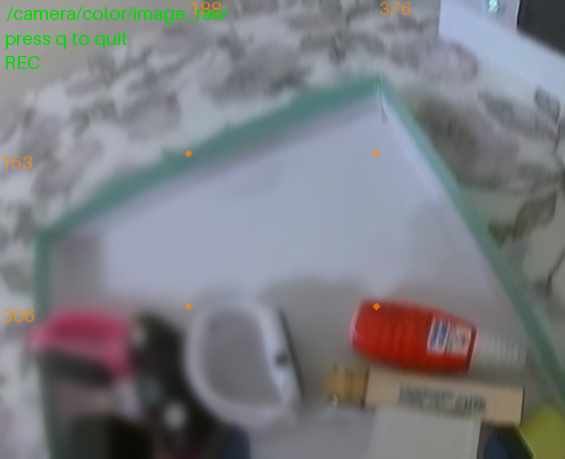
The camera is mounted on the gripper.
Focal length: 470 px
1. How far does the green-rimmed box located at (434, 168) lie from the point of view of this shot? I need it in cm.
22.4 cm
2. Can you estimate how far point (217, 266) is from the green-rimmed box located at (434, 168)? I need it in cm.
12.4 cm
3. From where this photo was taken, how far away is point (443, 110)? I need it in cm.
27.6 cm
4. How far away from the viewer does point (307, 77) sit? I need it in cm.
32.1 cm
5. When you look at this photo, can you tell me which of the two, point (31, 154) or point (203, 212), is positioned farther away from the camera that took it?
point (31, 154)
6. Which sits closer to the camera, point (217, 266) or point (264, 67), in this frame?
point (217, 266)
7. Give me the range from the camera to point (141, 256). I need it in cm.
27.1 cm
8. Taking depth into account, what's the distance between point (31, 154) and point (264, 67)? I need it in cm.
21.8 cm
